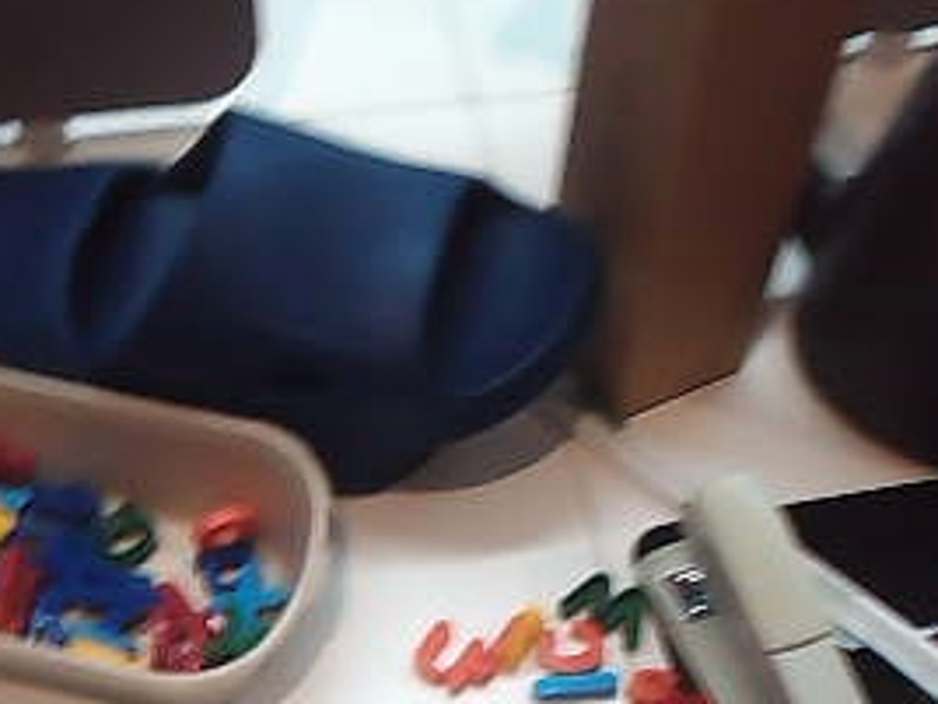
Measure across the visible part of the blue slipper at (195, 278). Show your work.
Actual size ≈ 10.4 cm
Endpoints: (169, 397), (232, 113)
Size in the image = √((232 − 169)² + (397 − 113)²) = 291 px
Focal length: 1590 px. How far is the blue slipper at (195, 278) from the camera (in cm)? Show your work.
Depth = focal length × actual size ÷ size in the image = 1590 × 10.4 ÷ 291 = 56.8 cm
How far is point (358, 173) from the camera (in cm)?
57.9
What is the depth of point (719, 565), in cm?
54.1
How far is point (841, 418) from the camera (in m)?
0.657
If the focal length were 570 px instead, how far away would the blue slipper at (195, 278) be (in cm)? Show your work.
Depth = focal length × actual size ÷ size in the image = 570 × 10.4 ÷ 291 = 20.4 cm
